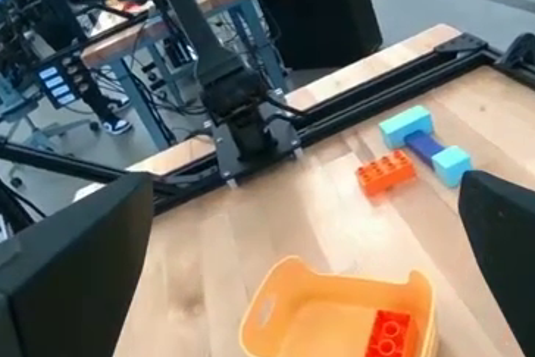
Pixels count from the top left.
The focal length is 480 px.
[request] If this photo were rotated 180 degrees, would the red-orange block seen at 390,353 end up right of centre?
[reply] no
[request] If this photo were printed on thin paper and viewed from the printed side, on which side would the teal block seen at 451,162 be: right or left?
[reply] right
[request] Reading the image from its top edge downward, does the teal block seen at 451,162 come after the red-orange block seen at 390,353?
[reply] no
